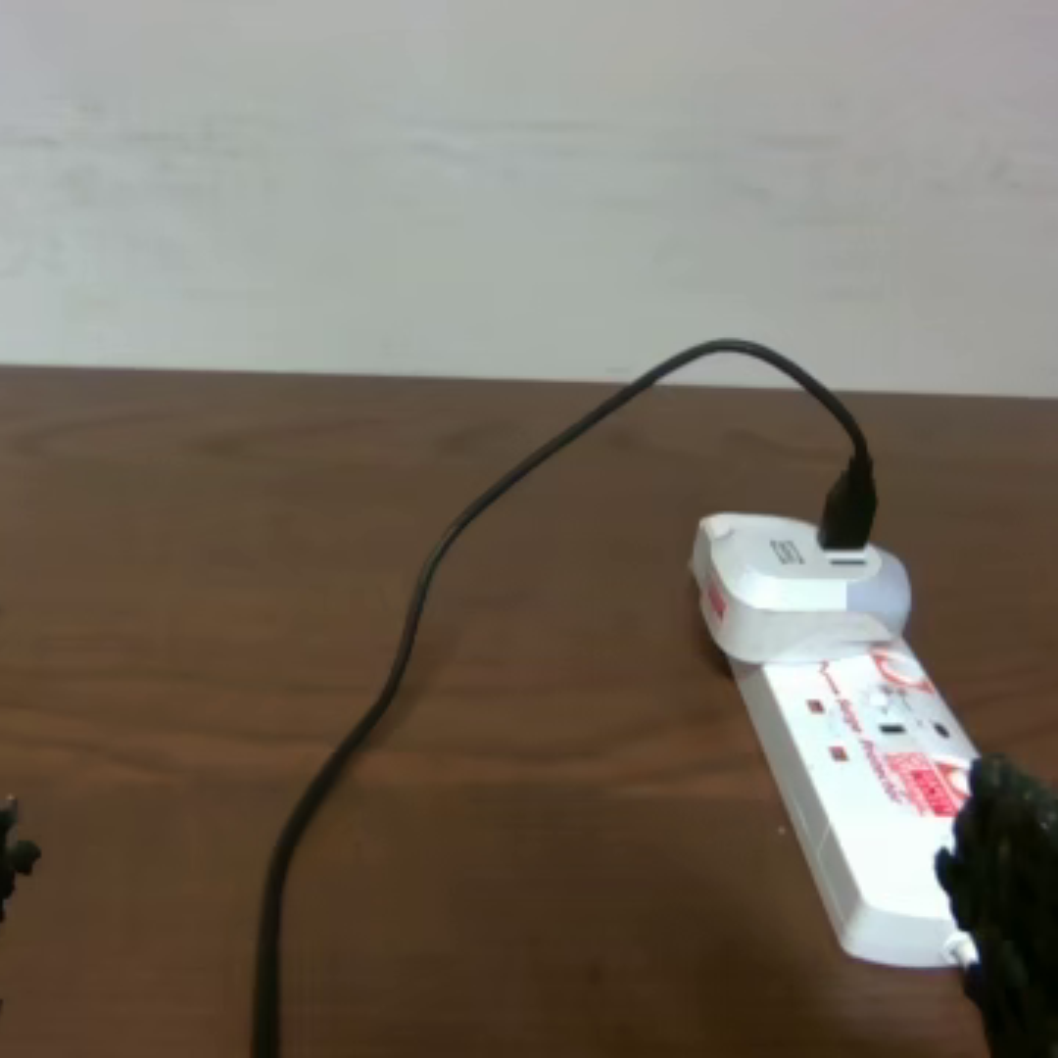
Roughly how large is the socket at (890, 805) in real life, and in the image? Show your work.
Physical size ≈ 10.4 cm
Endpoints: (833, 661), (949, 951)
Apparent size = √((949 − 833)² + (951 − 661)²) = 312 px
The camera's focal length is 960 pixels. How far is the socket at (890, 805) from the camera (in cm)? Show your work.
Depth = focal length × physical size ÷ apparent size = 960 × 10.4 ÷ 312 = 32.0 cm
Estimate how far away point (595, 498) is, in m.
0.493
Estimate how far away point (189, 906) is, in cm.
28.1
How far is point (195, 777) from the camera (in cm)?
32.4
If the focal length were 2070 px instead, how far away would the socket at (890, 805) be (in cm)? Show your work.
Depth = focal length × physical size ÷ apparent size = 2070 × 10.4 ÷ 312 = 69.0 cm
